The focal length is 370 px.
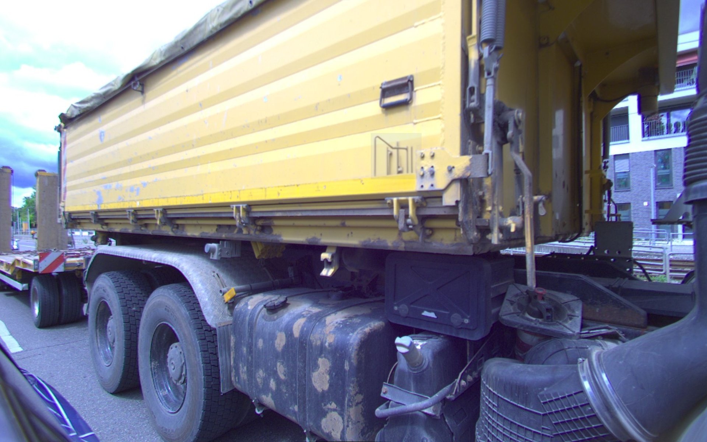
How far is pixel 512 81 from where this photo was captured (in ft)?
4.23

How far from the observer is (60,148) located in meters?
4.04

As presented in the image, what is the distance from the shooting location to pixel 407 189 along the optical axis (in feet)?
3.91

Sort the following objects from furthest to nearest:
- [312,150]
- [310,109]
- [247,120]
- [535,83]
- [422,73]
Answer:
[312,150]
[247,120]
[310,109]
[535,83]
[422,73]

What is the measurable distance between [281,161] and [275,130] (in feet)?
0.52

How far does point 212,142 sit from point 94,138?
2.32m

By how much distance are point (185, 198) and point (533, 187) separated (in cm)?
179

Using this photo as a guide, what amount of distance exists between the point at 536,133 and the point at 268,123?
1258 millimetres

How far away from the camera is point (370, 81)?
1.31m

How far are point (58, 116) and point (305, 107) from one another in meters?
3.79

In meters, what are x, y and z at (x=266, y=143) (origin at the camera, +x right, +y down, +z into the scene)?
(-0.41, -0.38, 1.87)

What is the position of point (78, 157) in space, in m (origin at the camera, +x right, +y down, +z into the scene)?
(-2.61, -0.58, 3.55)

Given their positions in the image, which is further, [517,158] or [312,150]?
[312,150]

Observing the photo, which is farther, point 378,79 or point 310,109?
point 310,109

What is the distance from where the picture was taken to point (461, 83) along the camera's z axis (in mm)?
1098

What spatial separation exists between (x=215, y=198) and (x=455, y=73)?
149 centimetres

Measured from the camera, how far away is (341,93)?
4.56 feet

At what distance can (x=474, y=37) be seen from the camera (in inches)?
40.1

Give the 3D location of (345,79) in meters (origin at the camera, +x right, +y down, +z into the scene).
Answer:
(-0.01, -0.51, 1.37)

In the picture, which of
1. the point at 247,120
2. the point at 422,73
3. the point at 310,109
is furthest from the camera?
the point at 247,120

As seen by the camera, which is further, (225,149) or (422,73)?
(225,149)

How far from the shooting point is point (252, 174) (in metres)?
1.94

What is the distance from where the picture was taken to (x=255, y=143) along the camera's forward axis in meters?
1.87
